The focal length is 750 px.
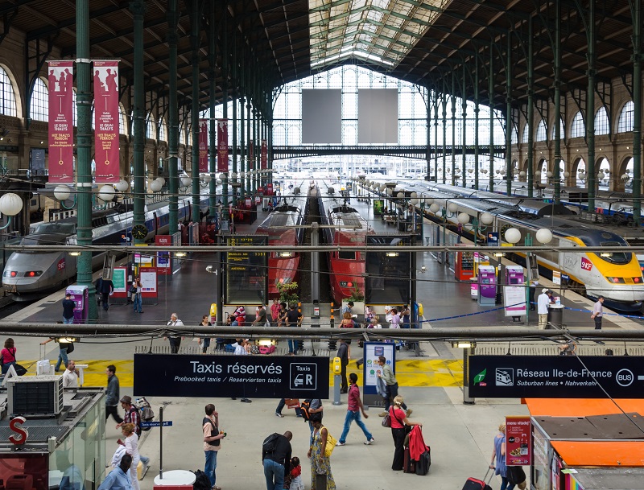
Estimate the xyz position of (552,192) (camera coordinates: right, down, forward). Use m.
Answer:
(17.05, -3.87, 55.25)

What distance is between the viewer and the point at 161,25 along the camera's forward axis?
42188mm

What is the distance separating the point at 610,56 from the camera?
51250 millimetres

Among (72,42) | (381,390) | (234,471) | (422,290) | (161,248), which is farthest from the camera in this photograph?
(72,42)

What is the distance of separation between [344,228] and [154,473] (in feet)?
50.2

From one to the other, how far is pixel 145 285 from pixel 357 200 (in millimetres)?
29007

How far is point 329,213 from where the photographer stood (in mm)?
34750

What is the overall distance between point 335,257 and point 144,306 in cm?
658

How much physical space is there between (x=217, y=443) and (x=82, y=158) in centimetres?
1146

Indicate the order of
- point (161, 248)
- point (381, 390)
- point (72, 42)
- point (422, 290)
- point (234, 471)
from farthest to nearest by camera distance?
1. point (72, 42)
2. point (422, 290)
3. point (381, 390)
4. point (234, 471)
5. point (161, 248)

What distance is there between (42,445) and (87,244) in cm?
1338

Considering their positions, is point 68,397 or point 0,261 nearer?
point 68,397

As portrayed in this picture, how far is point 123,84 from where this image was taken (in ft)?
175

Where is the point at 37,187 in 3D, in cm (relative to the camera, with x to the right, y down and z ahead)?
(-1339, -269, 3516)

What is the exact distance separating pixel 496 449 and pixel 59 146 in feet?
44.7

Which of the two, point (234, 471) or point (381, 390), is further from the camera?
point (381, 390)

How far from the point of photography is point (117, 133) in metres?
19.8

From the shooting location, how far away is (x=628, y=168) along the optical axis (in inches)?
2643

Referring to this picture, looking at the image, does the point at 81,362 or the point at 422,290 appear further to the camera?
the point at 422,290

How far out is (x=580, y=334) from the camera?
25.5 feet

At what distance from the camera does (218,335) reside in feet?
25.8

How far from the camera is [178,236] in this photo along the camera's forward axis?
2911 centimetres

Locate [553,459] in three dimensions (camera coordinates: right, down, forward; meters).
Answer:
(2.43, 2.26, 7.84)
